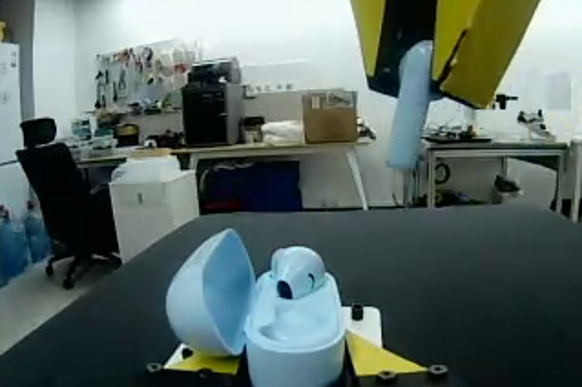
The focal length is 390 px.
Hey, how wide's the box @ (331, 108) (m)?
About 0.34 m
